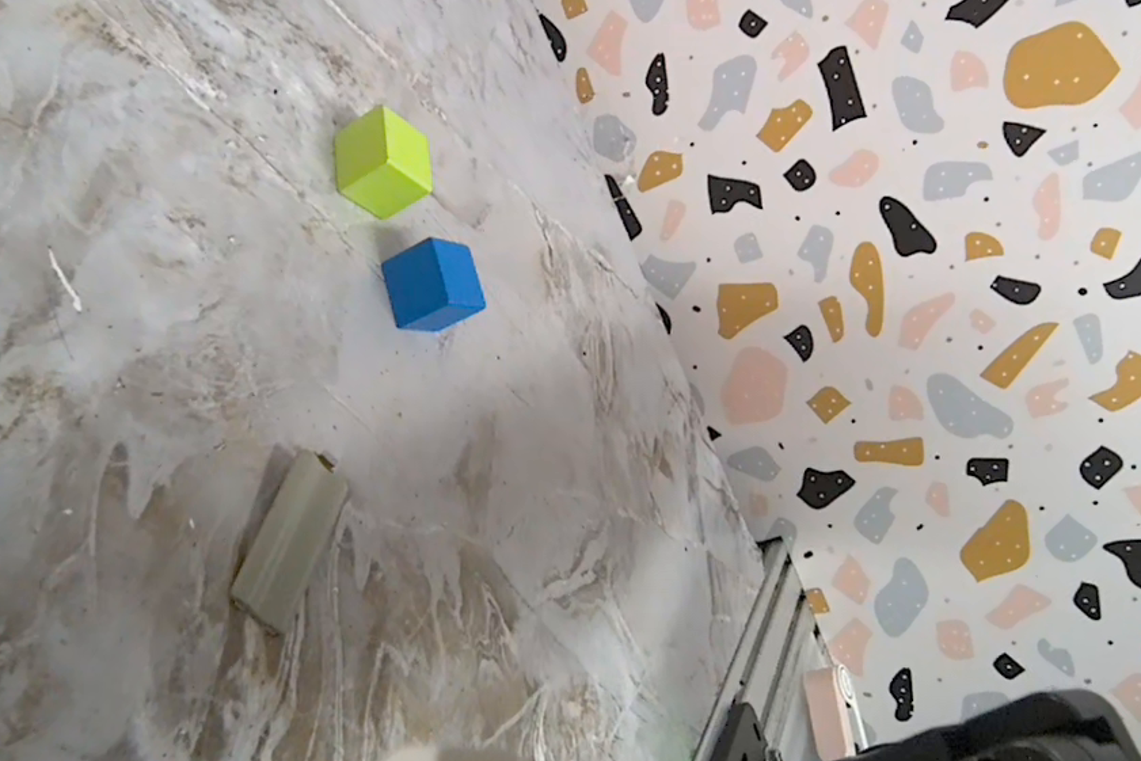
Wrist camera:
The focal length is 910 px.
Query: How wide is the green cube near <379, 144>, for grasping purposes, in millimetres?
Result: 43 mm
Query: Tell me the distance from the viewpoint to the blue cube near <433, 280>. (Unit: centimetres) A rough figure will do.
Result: 39 cm
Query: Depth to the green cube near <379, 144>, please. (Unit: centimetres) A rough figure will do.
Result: 39 cm
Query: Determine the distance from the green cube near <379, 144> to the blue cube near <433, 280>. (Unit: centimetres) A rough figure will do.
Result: 6 cm
